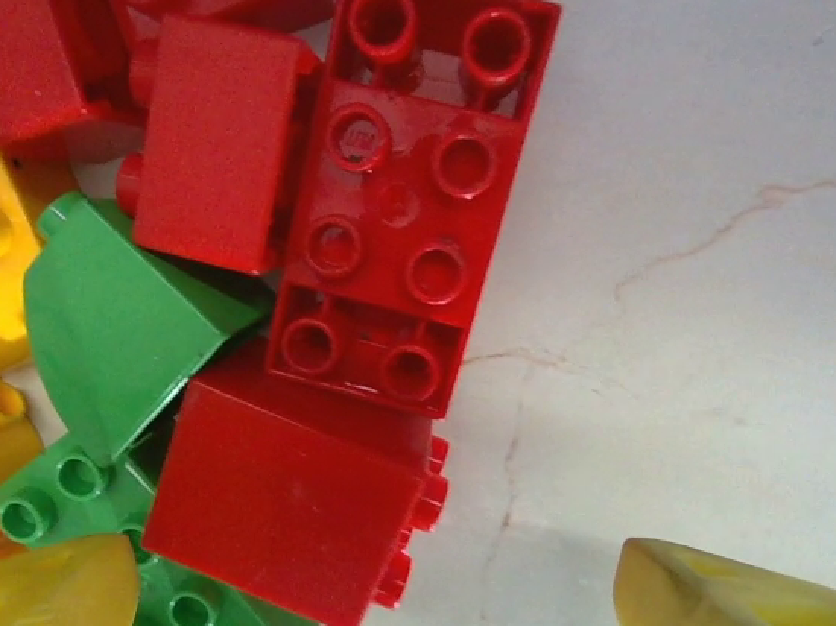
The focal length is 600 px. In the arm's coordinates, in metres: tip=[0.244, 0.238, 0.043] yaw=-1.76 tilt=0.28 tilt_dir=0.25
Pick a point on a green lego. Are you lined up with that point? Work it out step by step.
Green lego: at (123, 321)
Spot straight below the gripper: (378, 566)
Offset right in the picture ≈ -0.037 m
Offset up in the picture ≈ 0.039 m
Picture right, in the arm's axes = (cos(yaw), sin(yaw)) = (cos(-1.76), sin(-1.76)) = (-0.188, -0.982)
Picture up, in the arm's axes = (-sin(yaw), cos(yaw)) = (0.982, -0.188)
Move = offset right × picture right + offset up × picture up = -0.037 × (-0.188, -0.982) + 0.039 × (0.982, -0.188) = (0.045, 0.029) m
New position = tip + move = (0.244, 0.238) + (0.045, 0.029) = (0.289, 0.267) m
Length of the move = √(0.045² + 0.029²) = 0.054 m
Lined up (within 0.02 m)? 0.054 ≥ 0.02, so no
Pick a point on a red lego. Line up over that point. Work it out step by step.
Red lego: at (316, 482)
Spot straight below the gripper: (378, 566)
Offset right in the picture ≈ -0.009 m
Offset up in the picture ≈ 0.015 m
Picture right, in the arm's axes = (cos(yaw), sin(yaw)) = (cos(-1.76), sin(-1.76)) = (-0.188, -0.982)
Picture up, in the arm's axes = (-sin(yaw), cos(yaw)) = (0.982, -0.188)
Move = offset right × picture right + offset up × picture up = -0.009 × (-0.188, -0.982) + 0.015 × (0.982, -0.188) = (0.016, 0.006) m
New position = tip + move = (0.244, 0.238) + (0.016, 0.006) = (0.260, 0.244) m
Length of the move = √(0.016² + 0.006²) = 0.017 m
Already lined up (within 0.02 m)? 0.017 < 0.02, so yes
